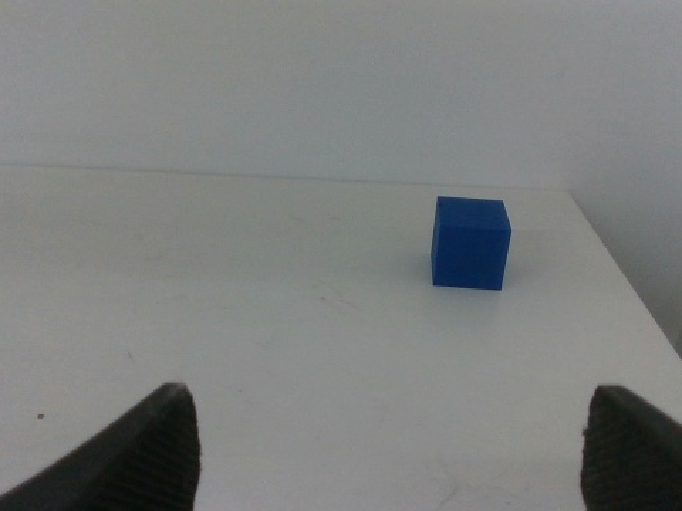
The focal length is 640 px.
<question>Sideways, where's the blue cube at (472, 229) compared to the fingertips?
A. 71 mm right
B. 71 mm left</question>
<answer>A.</answer>
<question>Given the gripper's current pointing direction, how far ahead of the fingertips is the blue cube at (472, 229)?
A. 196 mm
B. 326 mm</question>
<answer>B.</answer>
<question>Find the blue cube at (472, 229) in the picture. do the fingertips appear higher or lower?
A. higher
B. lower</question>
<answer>B.</answer>
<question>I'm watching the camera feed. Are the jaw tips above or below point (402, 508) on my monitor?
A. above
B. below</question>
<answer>A.</answer>
